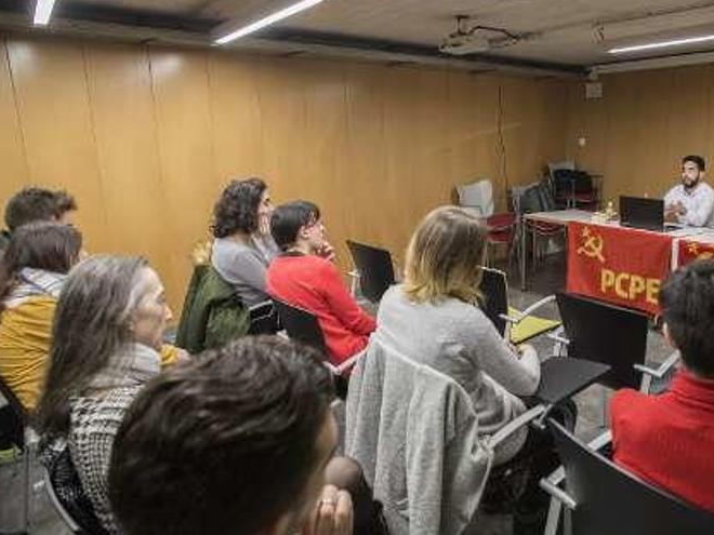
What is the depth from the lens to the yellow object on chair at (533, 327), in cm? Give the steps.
Opposite edges: (509, 311), (559, 324)
Real size across the view ≈ 24.5 cm
Apparent size = √((559 - 509)² + (324 - 311)²) = 52 px
Focal length ≈ 550 px
Distance = focal length · real size / apparent size = 550 · 24.5 / 52 = 259.1 cm
